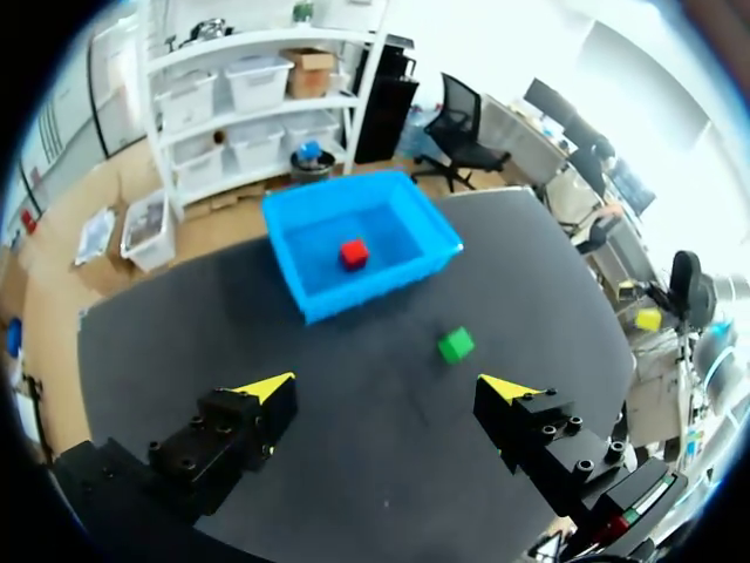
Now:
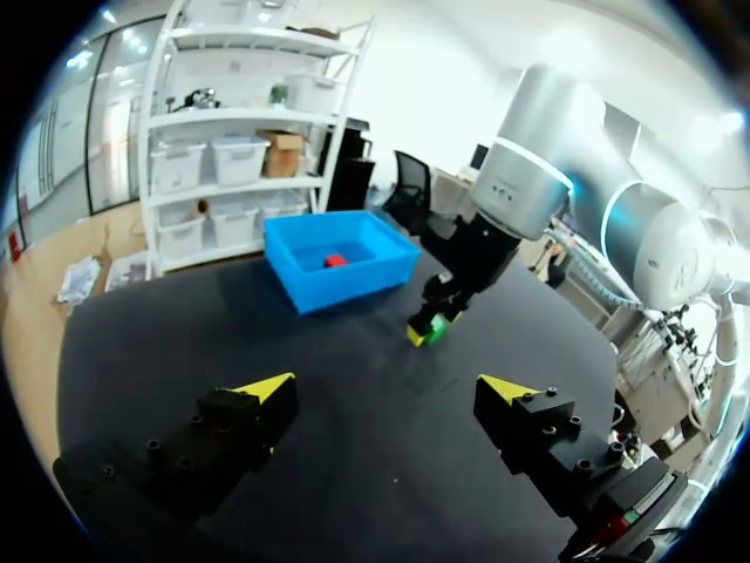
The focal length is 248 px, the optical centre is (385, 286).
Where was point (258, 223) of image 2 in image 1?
[284, 145]
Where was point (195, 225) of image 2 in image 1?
[212, 157]
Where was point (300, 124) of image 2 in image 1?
[331, 42]
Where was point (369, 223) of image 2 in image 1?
[403, 190]
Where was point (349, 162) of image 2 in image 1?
[389, 81]
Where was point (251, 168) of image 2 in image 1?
[272, 92]
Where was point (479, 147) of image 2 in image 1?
[536, 81]
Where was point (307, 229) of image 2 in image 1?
[320, 200]
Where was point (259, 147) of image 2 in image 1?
[281, 70]
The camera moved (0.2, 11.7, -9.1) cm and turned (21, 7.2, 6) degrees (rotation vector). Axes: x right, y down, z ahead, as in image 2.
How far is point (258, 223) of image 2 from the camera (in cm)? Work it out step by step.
Same point in image 1: (284, 145)
Lens distortion: too large to triangulate
Depth by eye ≈ 137.0 cm
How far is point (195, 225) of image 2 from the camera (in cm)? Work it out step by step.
Same point in image 1: (212, 157)
Lens distortion: too large to triangulate
Depth by eye ≈ 102.8 cm
